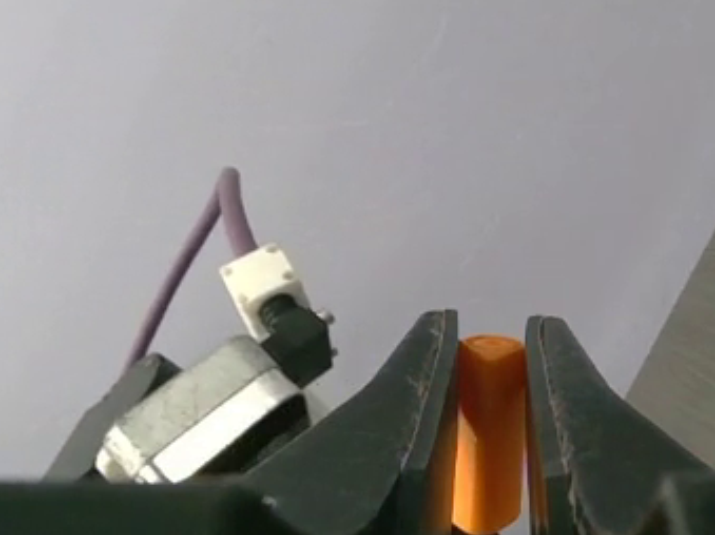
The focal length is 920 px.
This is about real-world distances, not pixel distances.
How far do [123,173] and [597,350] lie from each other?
446 mm

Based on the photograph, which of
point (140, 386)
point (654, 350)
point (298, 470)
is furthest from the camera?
point (654, 350)

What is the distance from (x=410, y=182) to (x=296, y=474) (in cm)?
73.4

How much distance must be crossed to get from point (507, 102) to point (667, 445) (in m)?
0.751

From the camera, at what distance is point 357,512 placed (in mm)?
70

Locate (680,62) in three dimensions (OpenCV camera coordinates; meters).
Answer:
(0.303, -0.193, 0.815)

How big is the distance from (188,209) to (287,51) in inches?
6.22

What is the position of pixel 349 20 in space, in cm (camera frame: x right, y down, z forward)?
(-0.5, -21.5, 79.2)

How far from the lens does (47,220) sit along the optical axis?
2.603ft

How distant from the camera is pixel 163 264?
80.3 cm

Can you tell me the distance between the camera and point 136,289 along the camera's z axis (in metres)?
0.803

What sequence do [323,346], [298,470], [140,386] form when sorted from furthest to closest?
[140,386] > [323,346] > [298,470]

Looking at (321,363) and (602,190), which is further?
(602,190)

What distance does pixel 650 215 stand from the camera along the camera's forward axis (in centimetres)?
82.7

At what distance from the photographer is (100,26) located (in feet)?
2.558

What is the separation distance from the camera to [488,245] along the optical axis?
820 millimetres

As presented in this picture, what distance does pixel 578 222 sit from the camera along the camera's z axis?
32.42 inches

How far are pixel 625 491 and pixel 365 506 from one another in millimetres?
22

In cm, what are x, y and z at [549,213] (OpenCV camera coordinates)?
(17.7, -4.9, 82.1)

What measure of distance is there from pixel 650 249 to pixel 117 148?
1.574 ft

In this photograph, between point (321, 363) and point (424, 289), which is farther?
point (424, 289)

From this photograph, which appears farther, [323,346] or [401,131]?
[401,131]

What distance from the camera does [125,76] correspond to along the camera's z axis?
785 mm
